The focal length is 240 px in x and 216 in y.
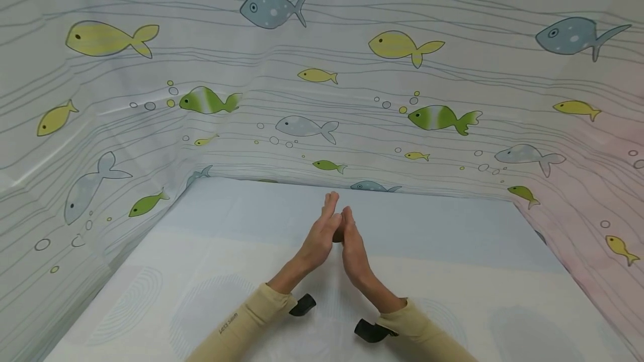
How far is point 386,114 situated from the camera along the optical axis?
1.934ft

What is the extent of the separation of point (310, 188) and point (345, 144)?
20.9cm

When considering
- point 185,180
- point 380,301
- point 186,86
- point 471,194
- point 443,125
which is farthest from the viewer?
point 471,194

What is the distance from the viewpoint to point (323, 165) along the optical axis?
713 mm

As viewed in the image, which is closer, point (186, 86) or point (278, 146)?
point (186, 86)

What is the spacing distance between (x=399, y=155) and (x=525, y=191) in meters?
0.405

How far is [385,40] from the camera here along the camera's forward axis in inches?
19.06

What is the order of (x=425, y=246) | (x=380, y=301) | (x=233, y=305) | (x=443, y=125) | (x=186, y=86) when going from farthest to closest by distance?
(x=425, y=246) > (x=443, y=125) > (x=186, y=86) > (x=233, y=305) > (x=380, y=301)

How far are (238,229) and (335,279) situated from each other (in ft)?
0.895

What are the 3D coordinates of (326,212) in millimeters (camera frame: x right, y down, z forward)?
(-1, 64, 424)

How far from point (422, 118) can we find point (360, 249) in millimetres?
398

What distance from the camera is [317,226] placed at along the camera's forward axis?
1.330 ft

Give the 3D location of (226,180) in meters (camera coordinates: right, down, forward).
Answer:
(-0.321, -0.001, 0.756)

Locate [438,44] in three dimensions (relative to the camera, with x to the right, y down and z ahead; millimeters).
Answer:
(228, -309, 481)

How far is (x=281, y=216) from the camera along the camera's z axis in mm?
628

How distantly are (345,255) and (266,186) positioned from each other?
1.477ft

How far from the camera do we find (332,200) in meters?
0.458

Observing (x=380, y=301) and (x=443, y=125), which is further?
(x=443, y=125)

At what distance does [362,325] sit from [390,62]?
56.6 cm

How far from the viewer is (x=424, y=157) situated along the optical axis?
664mm

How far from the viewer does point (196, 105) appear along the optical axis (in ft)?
1.860

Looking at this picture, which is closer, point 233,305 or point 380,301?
point 380,301

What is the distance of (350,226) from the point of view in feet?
1.349
